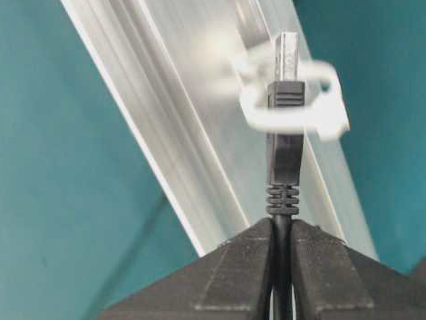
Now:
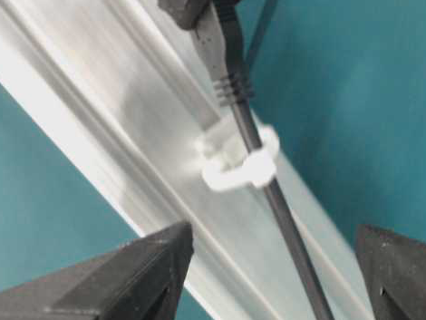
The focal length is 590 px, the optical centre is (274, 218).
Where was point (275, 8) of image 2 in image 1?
out of view
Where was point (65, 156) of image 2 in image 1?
[68, 29]
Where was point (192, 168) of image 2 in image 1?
[220, 84]
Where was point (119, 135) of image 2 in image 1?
[145, 23]
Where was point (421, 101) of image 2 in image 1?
out of view
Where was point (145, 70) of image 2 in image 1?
out of view
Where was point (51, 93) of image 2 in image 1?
out of view
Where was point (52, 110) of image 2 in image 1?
out of view
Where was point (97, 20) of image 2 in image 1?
out of view
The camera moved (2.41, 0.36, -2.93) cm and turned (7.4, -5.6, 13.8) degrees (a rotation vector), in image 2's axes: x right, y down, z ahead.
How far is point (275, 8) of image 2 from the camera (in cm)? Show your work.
Same point in image 1: out of view, so can't triangulate
Estimated depth ≈ 23.7 cm
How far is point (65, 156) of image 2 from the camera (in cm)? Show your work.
Same point in image 1: (68, 29)
Lens distortion: small
With the camera's turn undone = (68, 29) rotated by (-7.4, 5.6, -13.8) degrees = (107, 158)
Disparity in x = 107 - 65 = 42 px
Pixels from centre = 107 - 274 = -167 px
Depth = (focal length * move right - pixels from centre * move ahead) / disparity = (590 * 2.41 - (-167) * (-2.93)) / 42 = (1421.9 - 489.31) / 42 = 932.59 / 42 = 22.2 cm
